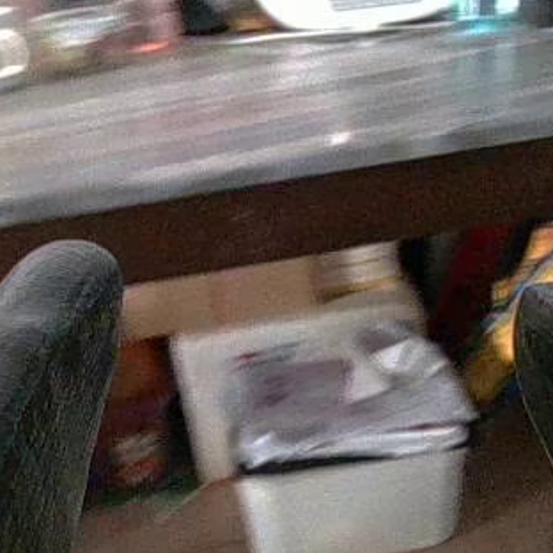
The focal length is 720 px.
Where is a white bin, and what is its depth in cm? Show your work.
Pixel: (321, 518)
Edge pixels: (245, 529), (457, 501)
Size in the image = √((457 − 245)² + (529 − 501)²) = 214 px
Real size ≈ 30.6 cm
Distance = focal length × real size ÷ size in the image = 720 × 30.6 ÷ 214 = 103.0 cm
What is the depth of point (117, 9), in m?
0.941
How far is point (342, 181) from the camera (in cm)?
53.2
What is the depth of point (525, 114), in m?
0.553
